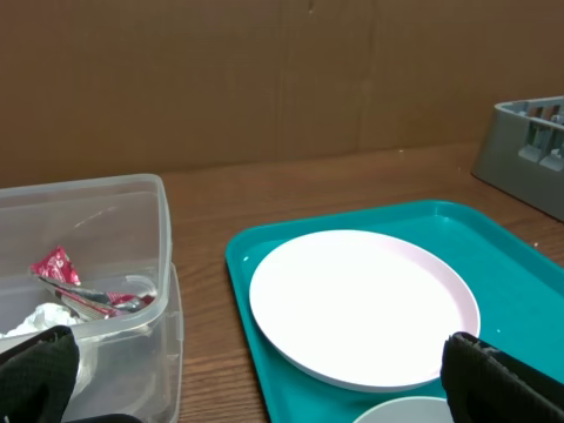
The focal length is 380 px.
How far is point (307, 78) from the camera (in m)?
0.580
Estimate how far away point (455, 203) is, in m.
0.462
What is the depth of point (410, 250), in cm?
37.4
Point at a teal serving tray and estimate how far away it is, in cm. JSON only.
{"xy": [551, 322], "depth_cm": 31.8}
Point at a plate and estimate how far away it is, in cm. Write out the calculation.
Location: (361, 303)
Edge pixels: (252, 311), (478, 311)
Span in pixels = 478 - 252 = 226 px
Real span: about 18.2 cm
Distance from the camera = focal length * real span / span in pixels = 380 * 18.2 / 226 = 30.6 cm
